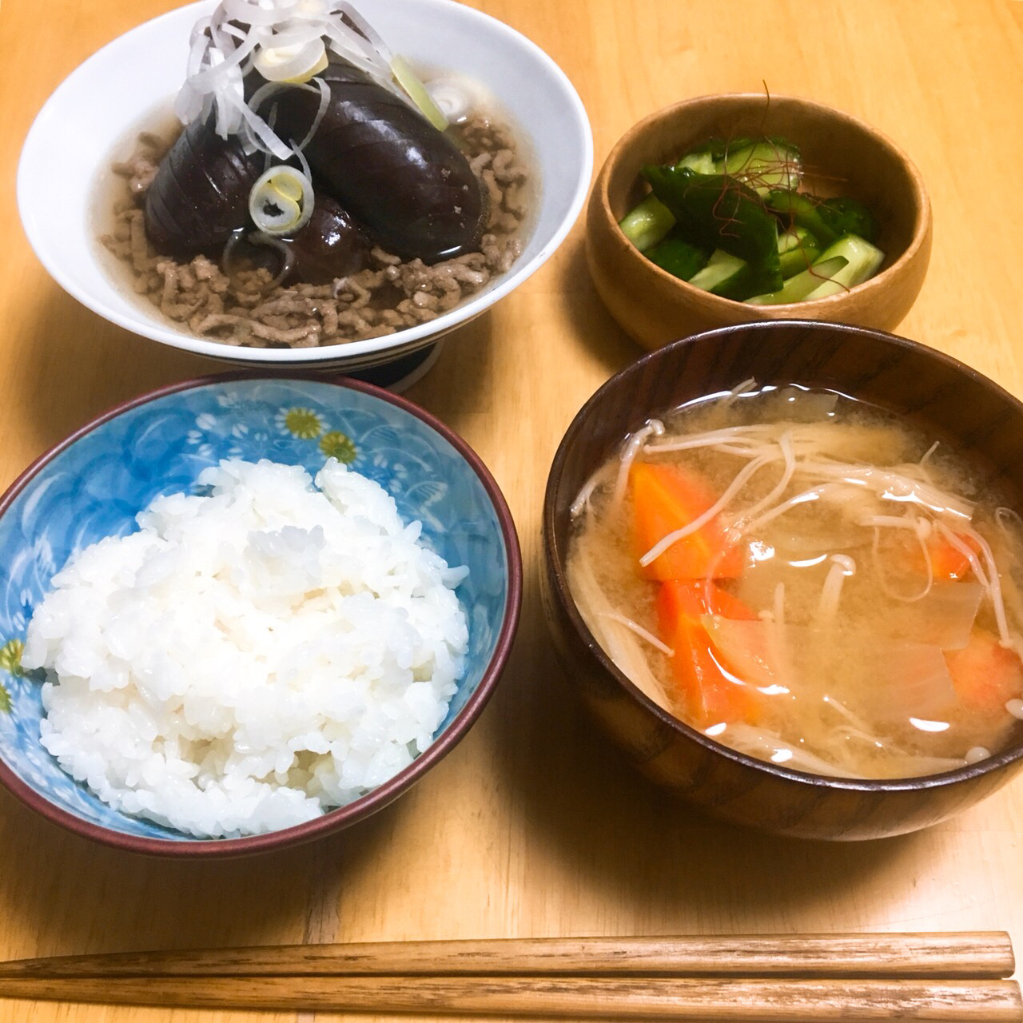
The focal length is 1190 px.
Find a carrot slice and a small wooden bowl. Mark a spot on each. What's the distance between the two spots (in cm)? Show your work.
Carrot slice: pixel (698, 652), depth ~ 26.7 cm
Small wooden bowl: pixel (825, 173), depth ~ 36.0 cm
Offset in the image plane ~ 14.3 cm
Depth offset = 36.0 - 26.7 = 9.3 cm
Total distance = sqrt(offset in the image plane**2 + depth offset**2) = sqrt(14.3**2 + 9.3**2) = 17.1 cm
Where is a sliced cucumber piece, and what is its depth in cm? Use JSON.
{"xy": [801, 284], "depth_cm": 33.8}
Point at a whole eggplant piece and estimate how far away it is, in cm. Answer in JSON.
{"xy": [388, 165], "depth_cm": 31.9}
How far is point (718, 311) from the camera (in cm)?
31.2
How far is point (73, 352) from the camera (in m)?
0.34
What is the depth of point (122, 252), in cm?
32.7
